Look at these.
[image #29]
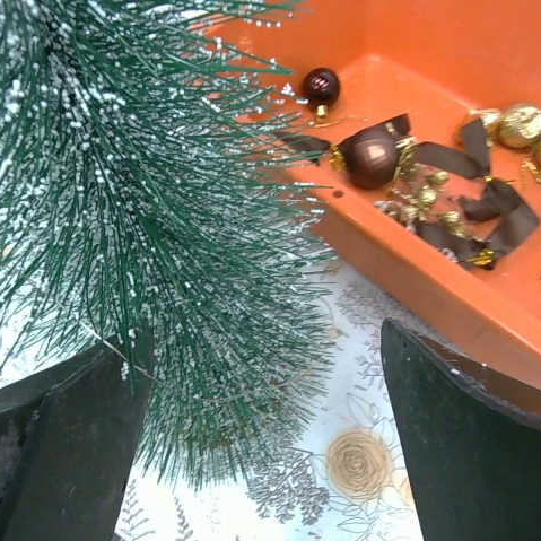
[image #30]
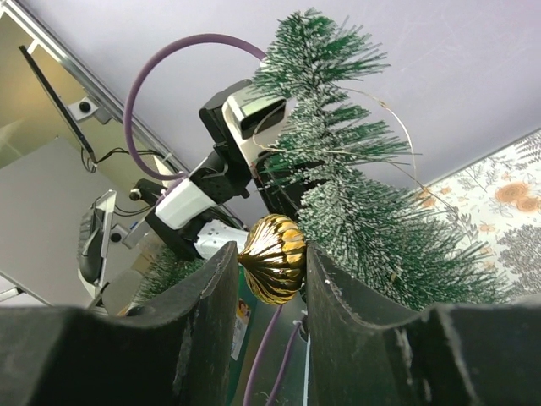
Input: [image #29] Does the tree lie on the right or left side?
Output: left
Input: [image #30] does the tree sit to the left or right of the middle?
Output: right
